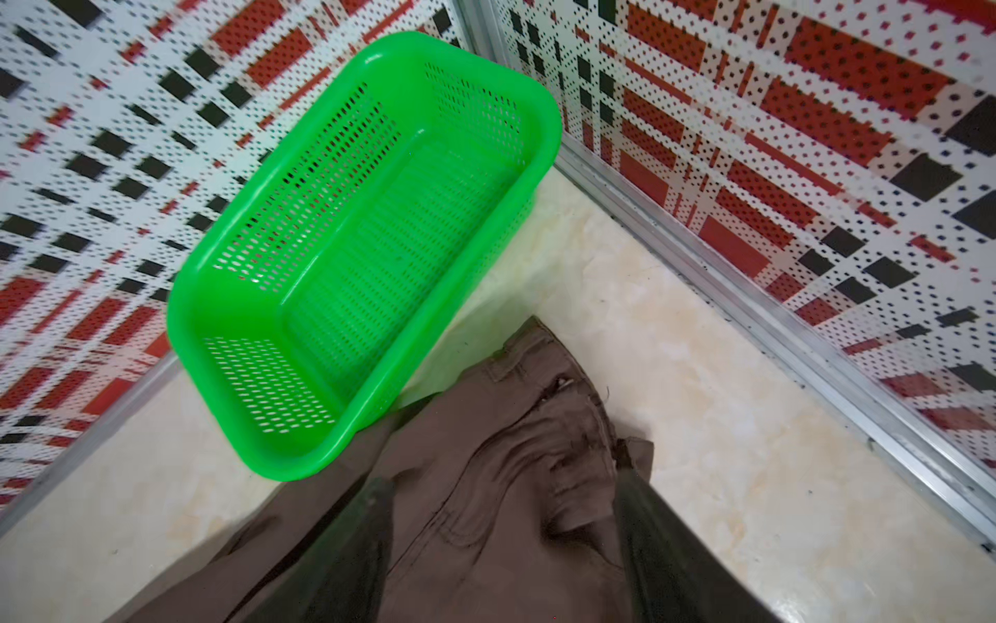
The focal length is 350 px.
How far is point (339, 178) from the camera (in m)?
0.414
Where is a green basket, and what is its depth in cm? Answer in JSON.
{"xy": [337, 267], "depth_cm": 42.8}
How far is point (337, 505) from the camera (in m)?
0.320
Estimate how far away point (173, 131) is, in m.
0.346
